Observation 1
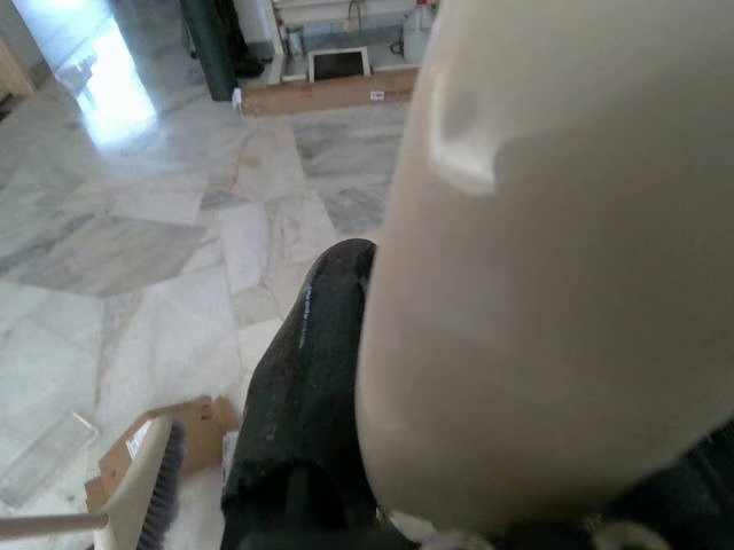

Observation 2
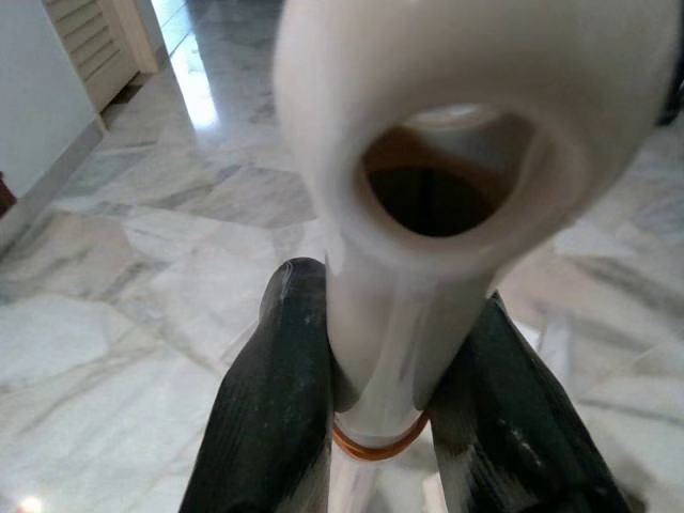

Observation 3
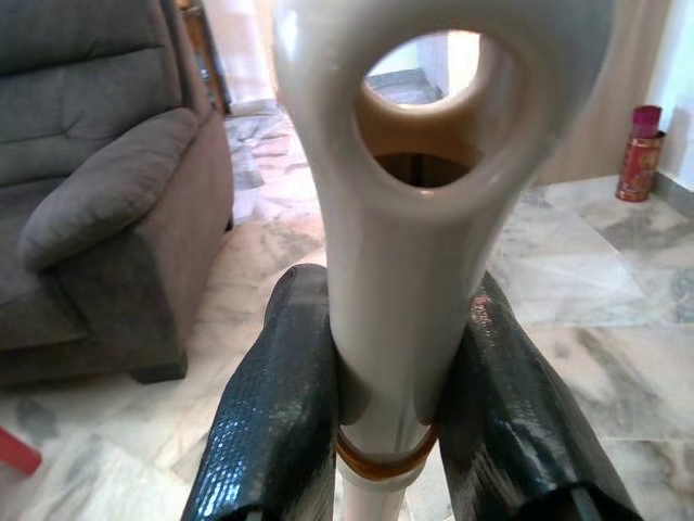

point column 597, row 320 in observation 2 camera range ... 96 cm.
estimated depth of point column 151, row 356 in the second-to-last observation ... 97 cm.
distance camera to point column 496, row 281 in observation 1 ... 6 cm.
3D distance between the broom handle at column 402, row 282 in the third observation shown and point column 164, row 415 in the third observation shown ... 118 cm.
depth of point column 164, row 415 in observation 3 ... 107 cm.
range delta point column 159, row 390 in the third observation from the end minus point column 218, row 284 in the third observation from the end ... -19 cm.
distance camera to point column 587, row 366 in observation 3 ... 102 cm.
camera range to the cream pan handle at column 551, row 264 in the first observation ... 6 cm.
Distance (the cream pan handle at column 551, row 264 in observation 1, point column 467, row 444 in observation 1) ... 3 cm.
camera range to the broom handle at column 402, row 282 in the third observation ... 6 cm.
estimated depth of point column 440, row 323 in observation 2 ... 6 cm.
